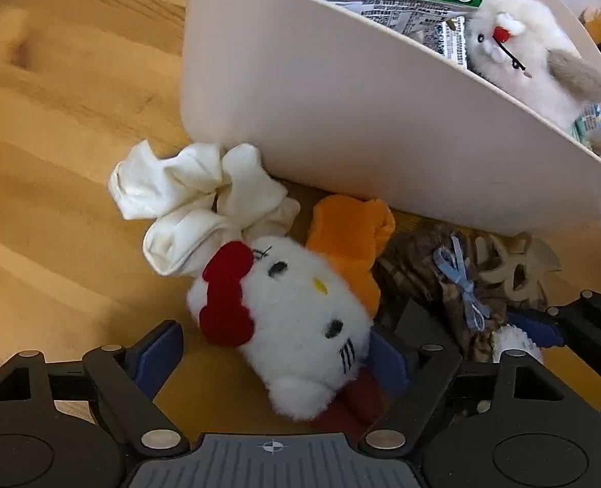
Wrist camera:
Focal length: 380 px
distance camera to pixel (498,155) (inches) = 5.5
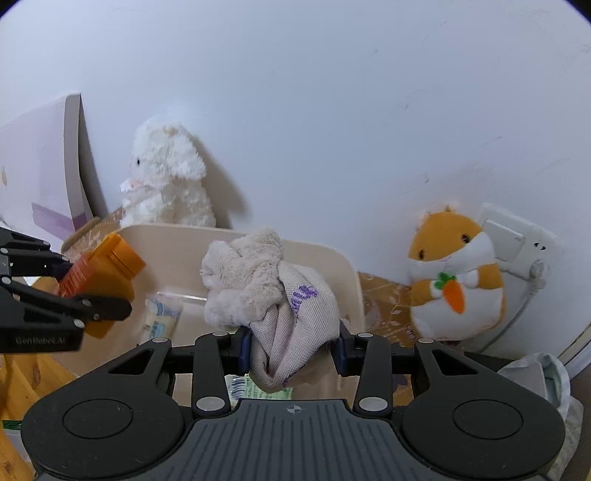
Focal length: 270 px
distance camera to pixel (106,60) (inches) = 13.2
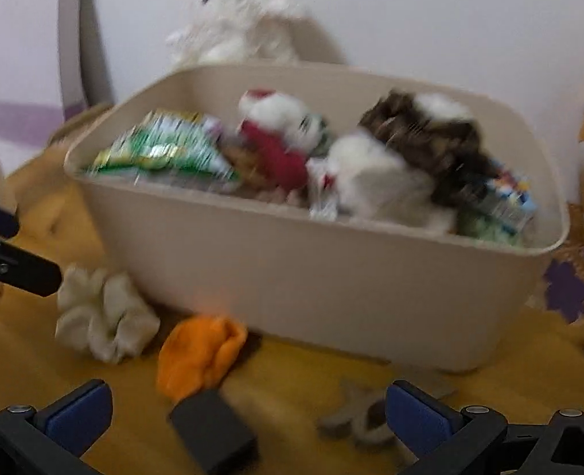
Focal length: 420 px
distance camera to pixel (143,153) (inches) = 10.0
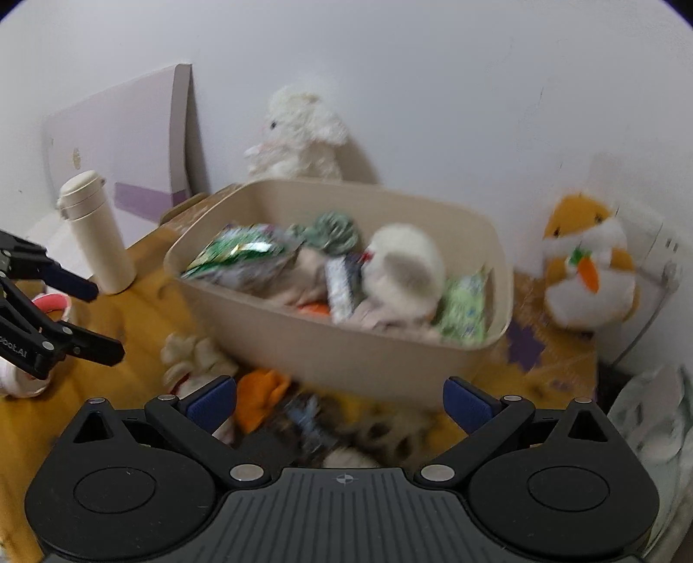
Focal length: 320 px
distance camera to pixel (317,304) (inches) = 12.6
